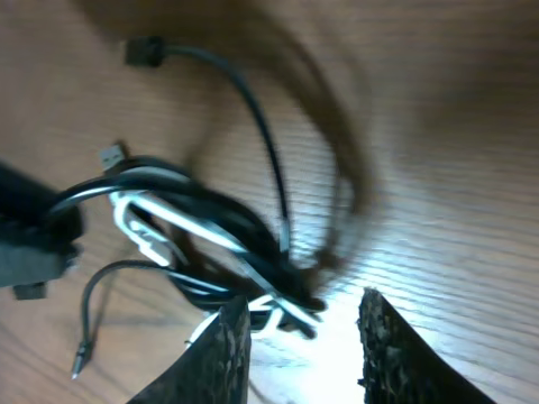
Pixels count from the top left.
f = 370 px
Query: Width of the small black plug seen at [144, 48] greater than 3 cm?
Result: No.
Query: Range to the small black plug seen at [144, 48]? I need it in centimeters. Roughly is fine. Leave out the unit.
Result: 20
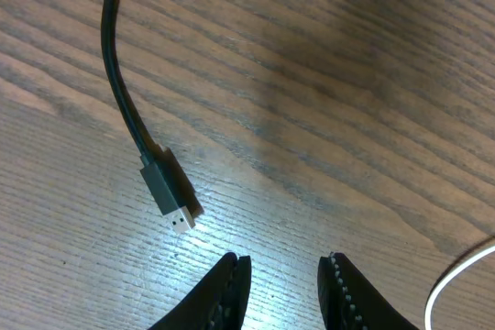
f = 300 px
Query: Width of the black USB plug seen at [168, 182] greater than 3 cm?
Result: No.
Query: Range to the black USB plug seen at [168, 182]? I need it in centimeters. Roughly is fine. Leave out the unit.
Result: 15
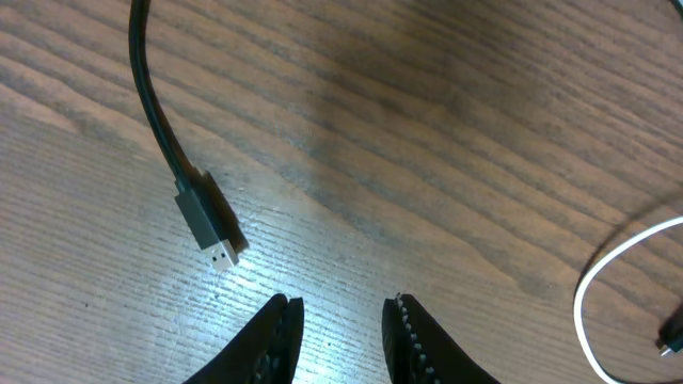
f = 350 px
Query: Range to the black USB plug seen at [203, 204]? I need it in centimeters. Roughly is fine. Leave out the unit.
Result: 15
